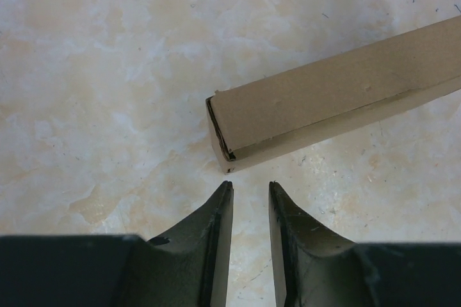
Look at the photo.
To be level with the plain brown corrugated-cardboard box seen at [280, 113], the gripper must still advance 1 cm.
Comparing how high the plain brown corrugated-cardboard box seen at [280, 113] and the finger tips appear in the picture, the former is higher.
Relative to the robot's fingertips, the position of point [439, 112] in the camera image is higher.
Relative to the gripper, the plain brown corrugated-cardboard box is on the right.
